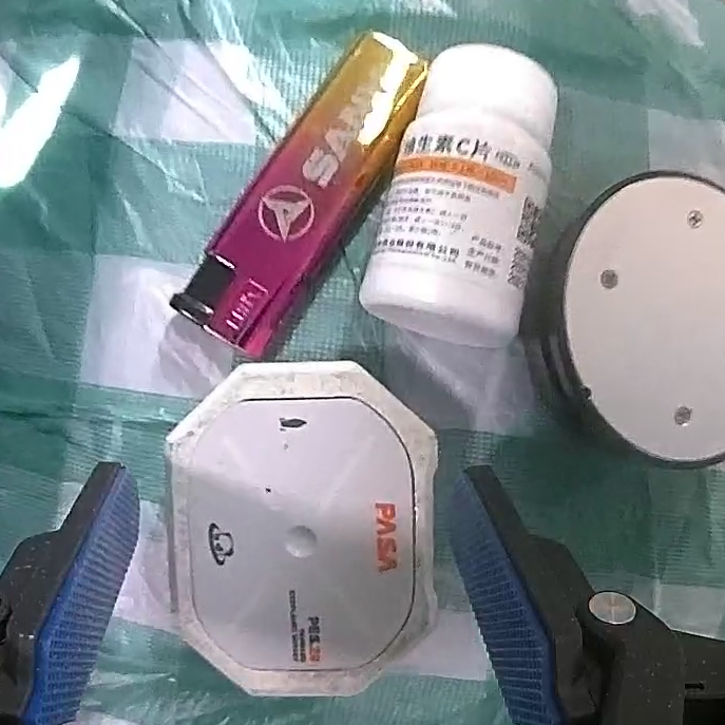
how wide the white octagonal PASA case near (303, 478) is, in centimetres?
5.0 centimetres
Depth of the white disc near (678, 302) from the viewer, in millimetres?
110 millimetres
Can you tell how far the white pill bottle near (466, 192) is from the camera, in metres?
0.112 metres
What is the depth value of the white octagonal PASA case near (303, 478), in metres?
0.117 metres
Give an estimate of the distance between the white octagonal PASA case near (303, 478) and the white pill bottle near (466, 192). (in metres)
0.060 metres
